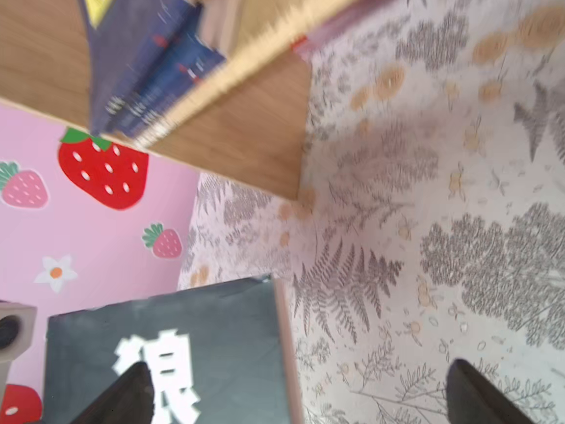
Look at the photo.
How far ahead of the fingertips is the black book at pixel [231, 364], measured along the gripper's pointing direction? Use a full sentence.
The approach depth from the fingertips to the black book at pixel [231, 364] is about 39 mm.
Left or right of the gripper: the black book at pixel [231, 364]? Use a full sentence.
The black book at pixel [231, 364] is positioned to the gripper's left.
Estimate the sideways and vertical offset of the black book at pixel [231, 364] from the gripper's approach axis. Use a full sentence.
In the gripper's own frame, pointing the fingers straight at the black book at pixel [231, 364] calls for a shift of 32 mm left and 43 mm down.
